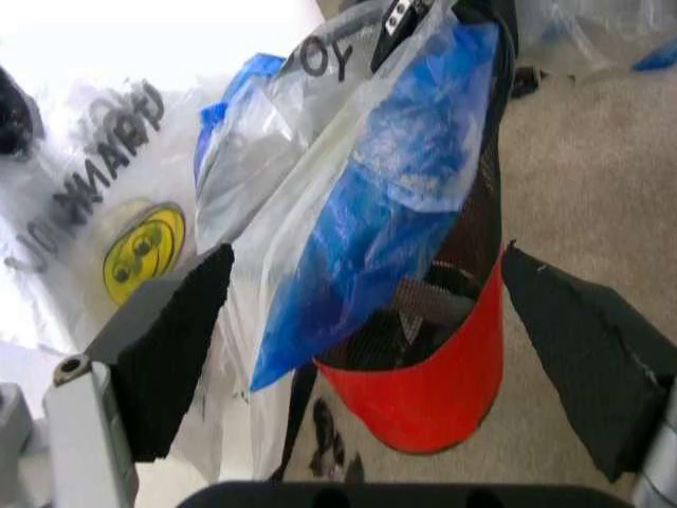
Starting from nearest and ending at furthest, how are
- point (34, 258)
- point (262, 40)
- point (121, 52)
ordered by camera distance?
1. point (34, 258)
2. point (121, 52)
3. point (262, 40)

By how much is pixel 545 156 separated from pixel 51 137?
27.84 inches

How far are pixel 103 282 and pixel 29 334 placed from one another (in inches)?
3.97

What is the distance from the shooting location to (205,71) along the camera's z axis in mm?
506

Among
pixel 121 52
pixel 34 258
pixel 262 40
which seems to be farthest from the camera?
pixel 262 40

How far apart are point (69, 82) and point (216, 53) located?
21.6cm

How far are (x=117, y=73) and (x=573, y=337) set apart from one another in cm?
44.0

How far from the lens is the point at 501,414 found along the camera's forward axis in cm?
45.2

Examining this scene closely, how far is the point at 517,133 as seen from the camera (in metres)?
0.655

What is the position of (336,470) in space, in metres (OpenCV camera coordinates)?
(0.001, 0.264, 0.555)

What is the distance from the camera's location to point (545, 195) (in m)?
0.562

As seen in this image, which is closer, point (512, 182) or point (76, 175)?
point (76, 175)

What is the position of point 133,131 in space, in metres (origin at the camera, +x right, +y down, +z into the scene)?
(-0.230, -0.104, 0.386)

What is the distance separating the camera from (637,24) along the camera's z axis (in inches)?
20.96

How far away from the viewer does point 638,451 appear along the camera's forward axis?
0.075m

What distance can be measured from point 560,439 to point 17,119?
64.0 cm

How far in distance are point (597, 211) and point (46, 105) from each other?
0.698 m

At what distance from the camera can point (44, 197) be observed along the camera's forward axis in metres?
0.358

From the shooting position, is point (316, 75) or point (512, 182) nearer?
point (316, 75)

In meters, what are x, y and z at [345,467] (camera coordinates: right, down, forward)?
(0.015, 0.258, 0.550)

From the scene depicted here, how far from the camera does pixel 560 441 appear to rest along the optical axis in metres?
0.402

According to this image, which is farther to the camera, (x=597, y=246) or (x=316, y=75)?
(x=597, y=246)

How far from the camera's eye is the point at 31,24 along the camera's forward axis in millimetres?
360
